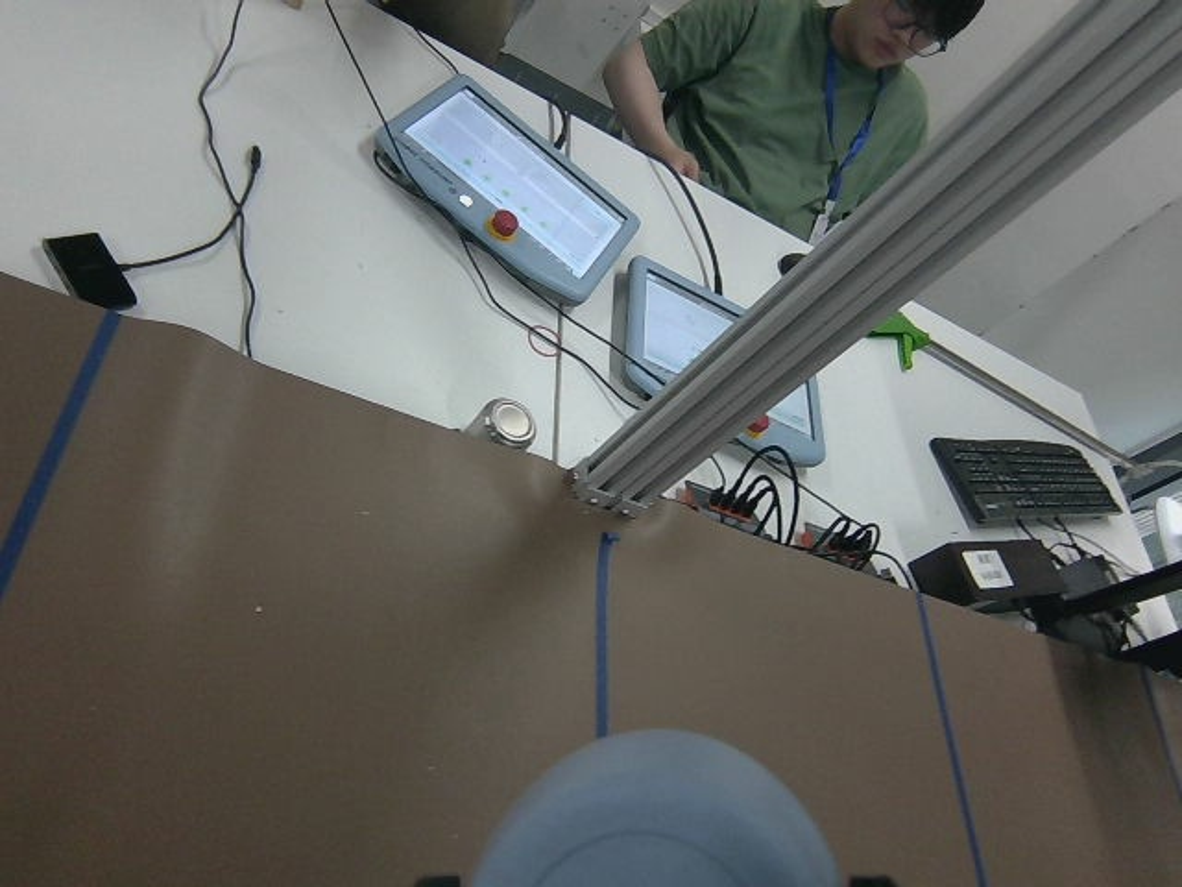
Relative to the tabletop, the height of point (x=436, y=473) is 0.0 cm.
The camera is 54.6 cm above the tabletop.
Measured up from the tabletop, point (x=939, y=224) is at 36.9 cm.
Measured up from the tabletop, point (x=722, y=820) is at 40.6 cm.
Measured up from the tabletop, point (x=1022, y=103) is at 43.9 cm.
